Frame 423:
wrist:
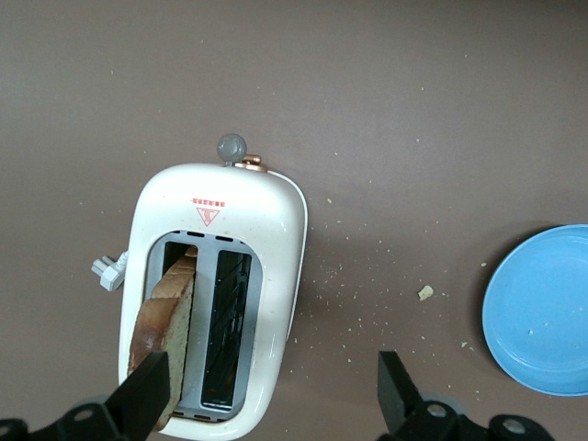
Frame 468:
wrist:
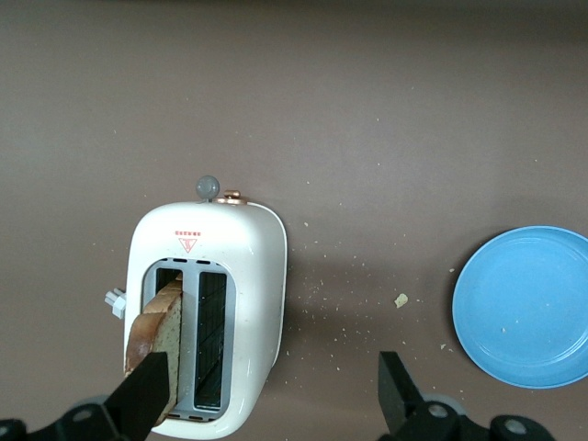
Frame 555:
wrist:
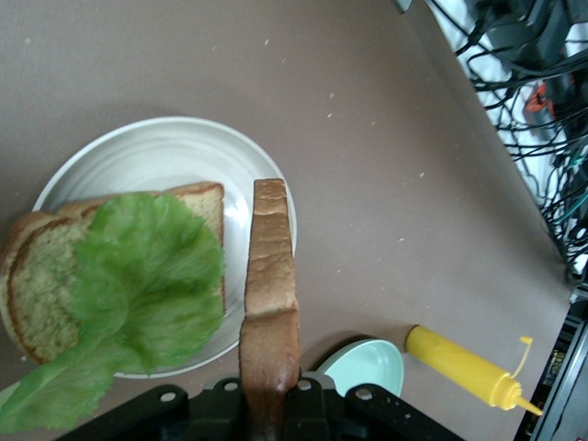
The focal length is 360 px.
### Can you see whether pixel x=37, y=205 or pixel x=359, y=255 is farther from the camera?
pixel x=359, y=255

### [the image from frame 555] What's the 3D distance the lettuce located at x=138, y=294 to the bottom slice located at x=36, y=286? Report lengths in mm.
53

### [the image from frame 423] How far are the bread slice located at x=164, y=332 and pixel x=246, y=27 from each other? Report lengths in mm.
344

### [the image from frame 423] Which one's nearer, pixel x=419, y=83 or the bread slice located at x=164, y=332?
bread slice located at x=164, y=332

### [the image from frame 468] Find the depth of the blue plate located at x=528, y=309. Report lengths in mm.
444

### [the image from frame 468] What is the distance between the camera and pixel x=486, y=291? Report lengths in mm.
447

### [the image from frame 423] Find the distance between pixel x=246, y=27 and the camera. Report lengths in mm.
401

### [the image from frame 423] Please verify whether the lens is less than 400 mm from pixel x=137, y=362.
Yes

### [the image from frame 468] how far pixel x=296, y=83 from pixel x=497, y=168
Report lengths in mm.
279

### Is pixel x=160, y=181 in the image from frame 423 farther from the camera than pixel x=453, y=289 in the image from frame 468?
No

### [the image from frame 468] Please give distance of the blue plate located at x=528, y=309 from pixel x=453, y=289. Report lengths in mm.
92

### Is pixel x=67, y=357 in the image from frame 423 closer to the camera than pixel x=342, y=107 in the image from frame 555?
No

